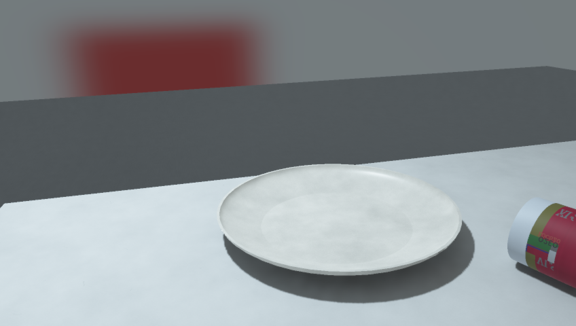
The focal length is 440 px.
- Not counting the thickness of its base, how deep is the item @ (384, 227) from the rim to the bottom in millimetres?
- 21 millimeters
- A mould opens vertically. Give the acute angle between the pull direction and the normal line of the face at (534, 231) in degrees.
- 61°
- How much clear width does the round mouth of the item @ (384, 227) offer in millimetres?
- 231 millimeters
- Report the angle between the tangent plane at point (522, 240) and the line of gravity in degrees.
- 8°
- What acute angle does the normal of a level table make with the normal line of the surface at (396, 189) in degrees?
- 23°
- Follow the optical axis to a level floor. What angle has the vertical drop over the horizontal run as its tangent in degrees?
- 20°
